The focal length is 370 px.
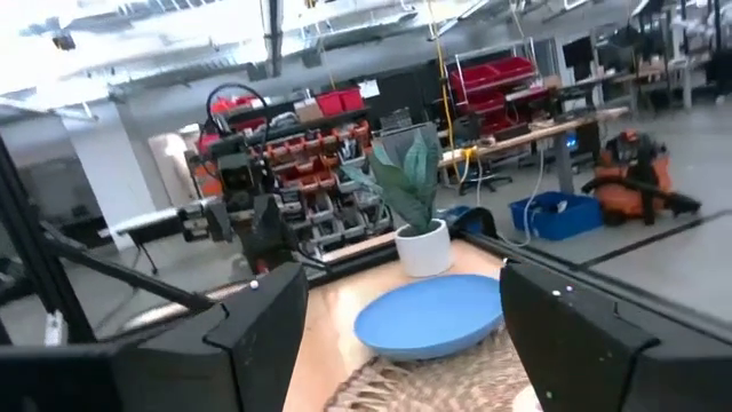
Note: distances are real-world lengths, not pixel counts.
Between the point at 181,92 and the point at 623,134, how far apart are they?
15.291 ft

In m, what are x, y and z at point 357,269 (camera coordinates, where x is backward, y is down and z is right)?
(-0.743, 0.122, -0.021)

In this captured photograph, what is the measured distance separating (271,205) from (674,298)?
203.9cm

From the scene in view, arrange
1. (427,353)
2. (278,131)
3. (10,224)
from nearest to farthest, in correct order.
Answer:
1. (427,353)
2. (10,224)
3. (278,131)

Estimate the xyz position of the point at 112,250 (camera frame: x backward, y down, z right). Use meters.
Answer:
(-4.487, 0.507, -3.118)

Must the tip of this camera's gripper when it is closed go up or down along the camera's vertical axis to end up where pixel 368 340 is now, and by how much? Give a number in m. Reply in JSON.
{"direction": "down", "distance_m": 0.140}

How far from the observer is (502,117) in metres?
3.905

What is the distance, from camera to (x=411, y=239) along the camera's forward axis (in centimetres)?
63.4

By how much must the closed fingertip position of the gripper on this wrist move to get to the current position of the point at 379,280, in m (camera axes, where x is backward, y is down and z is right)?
(-0.569, 0.114, 0.010)

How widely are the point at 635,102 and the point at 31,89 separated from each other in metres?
7.189

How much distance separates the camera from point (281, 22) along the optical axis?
4.509 meters

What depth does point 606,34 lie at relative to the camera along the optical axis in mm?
4623

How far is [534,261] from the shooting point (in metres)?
0.560

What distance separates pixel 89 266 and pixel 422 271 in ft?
1.889

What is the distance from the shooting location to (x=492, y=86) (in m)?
4.281

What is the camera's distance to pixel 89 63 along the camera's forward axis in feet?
14.068

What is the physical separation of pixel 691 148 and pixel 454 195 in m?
2.450

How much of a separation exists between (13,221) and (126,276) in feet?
0.587

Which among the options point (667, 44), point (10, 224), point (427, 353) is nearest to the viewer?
point (427, 353)

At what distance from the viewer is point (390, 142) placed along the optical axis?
2.341 metres

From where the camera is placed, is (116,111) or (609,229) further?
(116,111)

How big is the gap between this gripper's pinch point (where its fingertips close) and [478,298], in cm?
40.9

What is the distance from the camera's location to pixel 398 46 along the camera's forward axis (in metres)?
4.812

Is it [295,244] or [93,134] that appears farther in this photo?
[93,134]

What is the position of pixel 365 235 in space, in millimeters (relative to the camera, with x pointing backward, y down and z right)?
(-2419, 173, -17)

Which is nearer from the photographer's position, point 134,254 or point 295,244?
point 295,244

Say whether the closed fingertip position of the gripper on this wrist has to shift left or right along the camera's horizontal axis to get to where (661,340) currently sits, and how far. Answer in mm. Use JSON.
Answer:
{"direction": "right", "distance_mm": 38}
